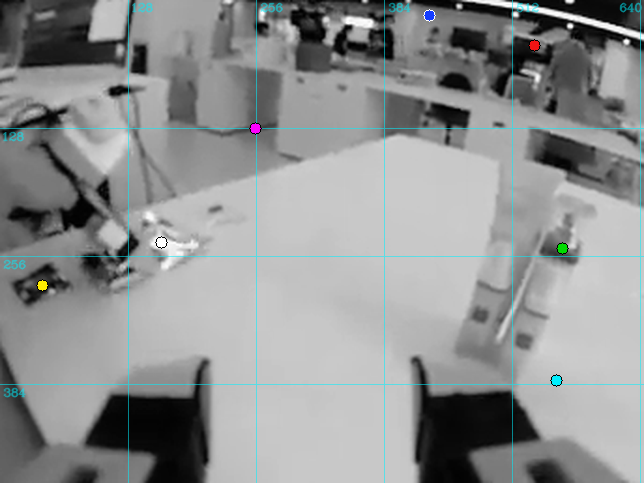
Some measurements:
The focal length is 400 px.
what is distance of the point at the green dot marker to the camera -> I'd say 11.1 inches.
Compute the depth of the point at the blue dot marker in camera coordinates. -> Its depth is about 185.5 inches.
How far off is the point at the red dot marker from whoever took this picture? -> The point at the red dot marker sits about 155.6 inches away.
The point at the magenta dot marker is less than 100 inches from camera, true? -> no
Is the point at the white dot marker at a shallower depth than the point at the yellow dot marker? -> no
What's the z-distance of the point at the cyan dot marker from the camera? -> That's 12.5 inches.
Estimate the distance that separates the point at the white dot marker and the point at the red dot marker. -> I get 201.6 inches.
